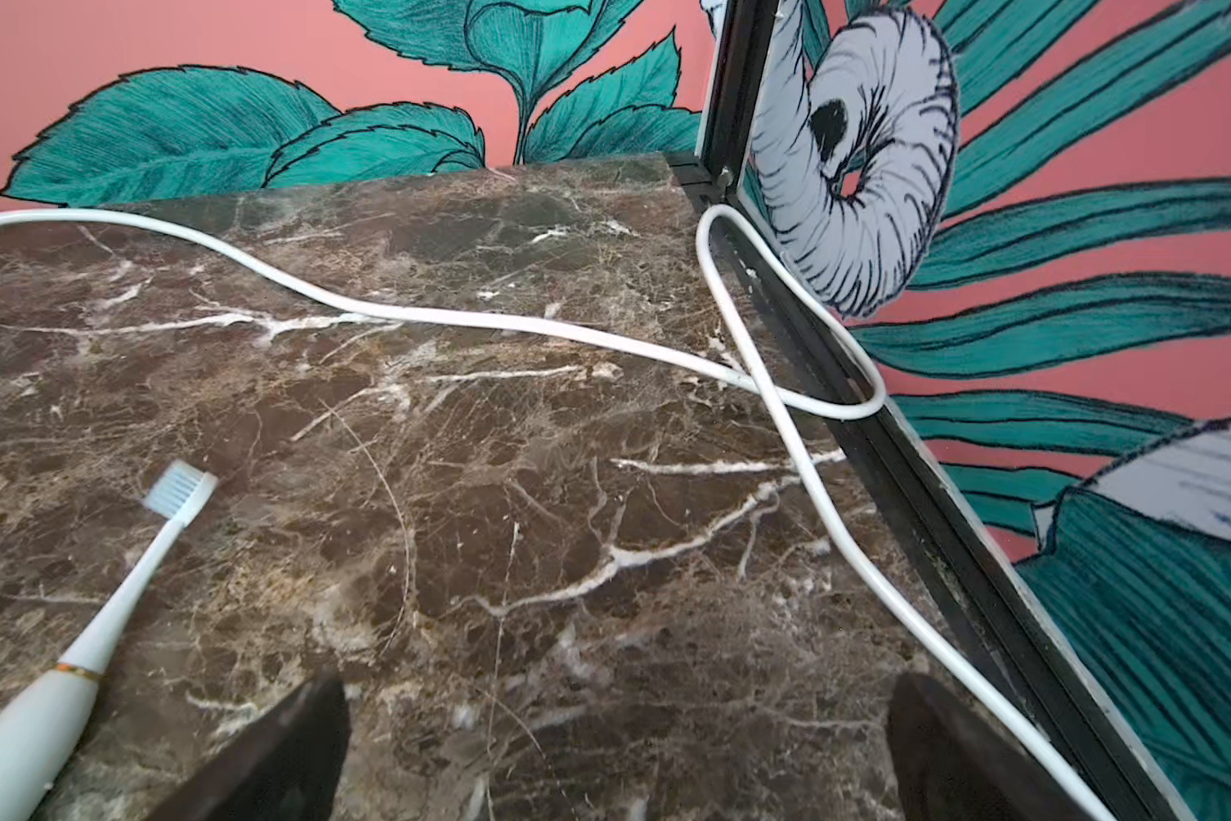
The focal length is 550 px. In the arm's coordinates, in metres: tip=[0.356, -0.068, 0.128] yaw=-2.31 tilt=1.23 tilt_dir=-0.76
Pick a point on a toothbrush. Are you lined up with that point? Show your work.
Toothbrush: pixel (49, 688)
Going straight down, the gripper lands at: (595, 820)
Offset right in the image ≈ -0.179 m
Offset up in the image ≈ 0.026 m
Image right, in the arm's axes = (cos(yaw), sin(yaw)) = (cos(-2.31), sin(-2.31)) = (-0.674, -0.739)
Image up, in the arm's axes = (-sin(yaw), cos(yaw)) = (0.739, -0.674)
Move = offset right × image right + offset up × image up = -0.179 × (-0.674, -0.739) + 0.026 × (0.739, -0.674) = (0.140, 0.115) m
Target = tip + move = (0.356, -0.068) + (0.140, 0.115) = (0.496, 0.047) m
Distance to move = √(0.140² + 0.115²) = 0.181 m
Lined up (within 0.02 m)? 0.181 ≥ 0.02, so no
